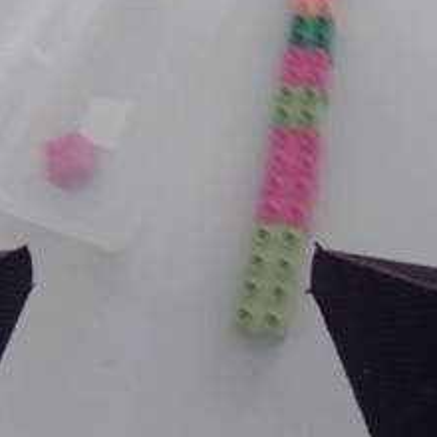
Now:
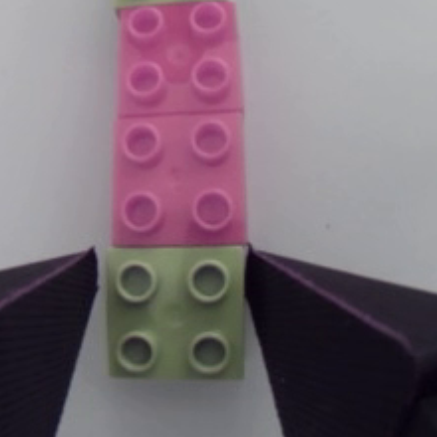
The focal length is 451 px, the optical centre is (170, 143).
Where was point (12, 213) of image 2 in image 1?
[207, 213]
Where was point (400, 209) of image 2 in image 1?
[377, 241]
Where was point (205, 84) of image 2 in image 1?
[303, 166]
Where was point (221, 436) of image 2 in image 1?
[276, 326]
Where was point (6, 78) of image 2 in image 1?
[213, 152]
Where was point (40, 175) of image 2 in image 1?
[223, 199]
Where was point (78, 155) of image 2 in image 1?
[242, 193]
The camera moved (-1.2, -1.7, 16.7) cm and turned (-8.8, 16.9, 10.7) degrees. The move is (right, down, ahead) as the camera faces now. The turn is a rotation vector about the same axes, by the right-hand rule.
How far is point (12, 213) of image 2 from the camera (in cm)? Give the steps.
Match in image 1: (207, 213)
Lens distortion: too large to triangulate
Depth by eye: about 12.8 cm
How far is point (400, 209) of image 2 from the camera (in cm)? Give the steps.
Match in image 1: (377, 241)
Lens distortion: too large to triangulate
Depth by eye: about 11.4 cm
